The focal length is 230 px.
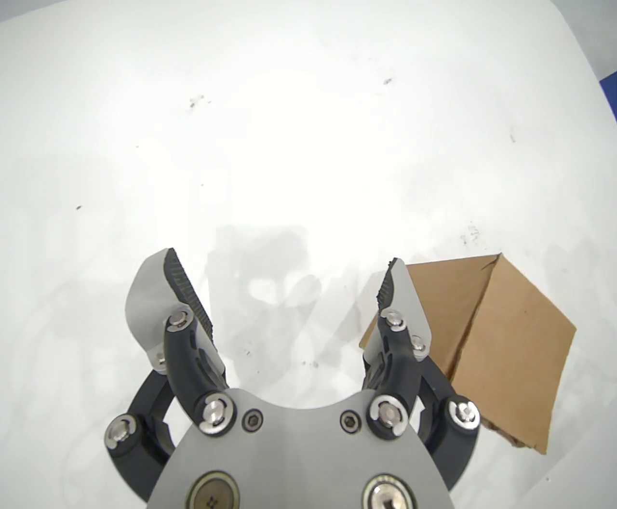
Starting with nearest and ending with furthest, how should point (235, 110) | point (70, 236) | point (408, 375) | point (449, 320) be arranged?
point (408, 375)
point (449, 320)
point (70, 236)
point (235, 110)

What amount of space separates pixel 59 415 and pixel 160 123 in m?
0.214

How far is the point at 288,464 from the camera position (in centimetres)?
5.0

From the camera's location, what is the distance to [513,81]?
0.818ft

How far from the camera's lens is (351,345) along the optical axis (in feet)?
0.595

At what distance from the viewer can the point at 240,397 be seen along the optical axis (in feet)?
0.199

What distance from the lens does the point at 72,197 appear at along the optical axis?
0.149 meters

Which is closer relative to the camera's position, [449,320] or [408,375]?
[408,375]

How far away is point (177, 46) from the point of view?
0.172m

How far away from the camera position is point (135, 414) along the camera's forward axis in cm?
6.7

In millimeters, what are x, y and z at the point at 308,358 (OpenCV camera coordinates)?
(6, 74, 173)

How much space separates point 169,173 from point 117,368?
138 millimetres

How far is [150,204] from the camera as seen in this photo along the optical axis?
159 mm

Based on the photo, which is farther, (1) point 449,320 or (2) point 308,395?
(2) point 308,395

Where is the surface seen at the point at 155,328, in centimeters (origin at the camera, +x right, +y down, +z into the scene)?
(-4.9, 2.3, 7.6)

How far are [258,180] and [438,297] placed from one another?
0.148 metres

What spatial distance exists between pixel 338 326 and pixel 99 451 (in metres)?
0.186

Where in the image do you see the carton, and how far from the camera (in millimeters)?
[511,348], 114 millimeters
